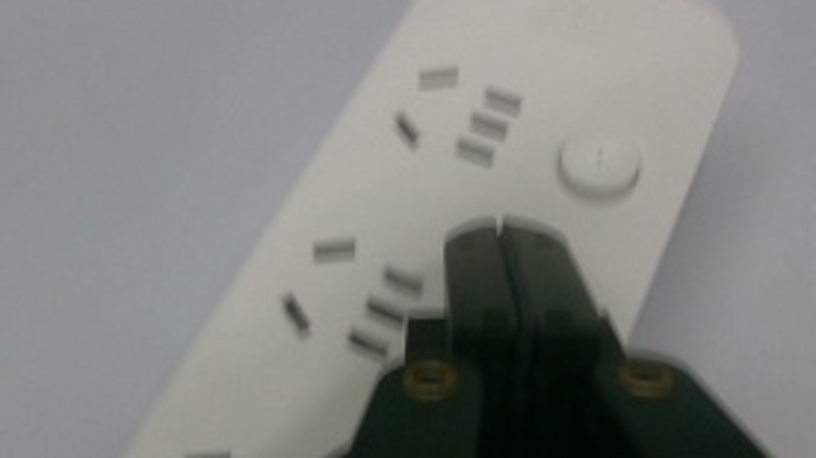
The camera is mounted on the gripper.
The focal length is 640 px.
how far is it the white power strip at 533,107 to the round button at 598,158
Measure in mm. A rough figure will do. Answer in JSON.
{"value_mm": 18}

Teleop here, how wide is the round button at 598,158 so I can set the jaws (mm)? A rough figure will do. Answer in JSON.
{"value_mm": 14}

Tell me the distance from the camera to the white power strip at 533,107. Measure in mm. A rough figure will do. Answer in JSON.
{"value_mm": 125}

